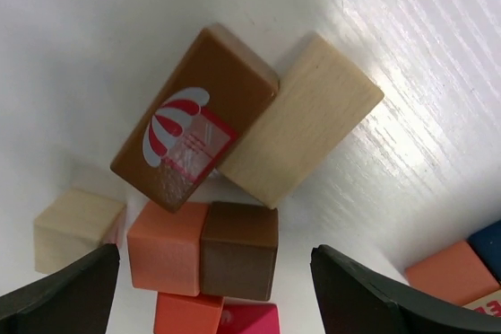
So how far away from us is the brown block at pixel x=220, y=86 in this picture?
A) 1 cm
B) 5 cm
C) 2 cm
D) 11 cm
D
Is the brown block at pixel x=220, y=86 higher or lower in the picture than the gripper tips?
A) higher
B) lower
A
